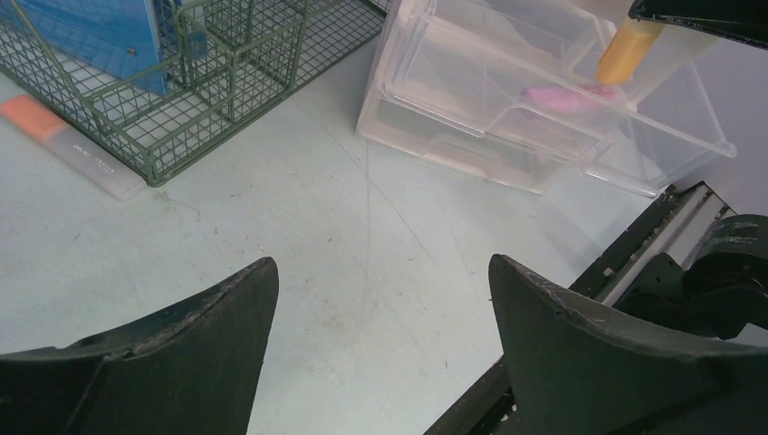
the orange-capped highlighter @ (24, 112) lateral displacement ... 27.4 cm to the left
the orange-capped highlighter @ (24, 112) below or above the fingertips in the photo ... above
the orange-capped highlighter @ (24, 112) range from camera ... 29.5 cm
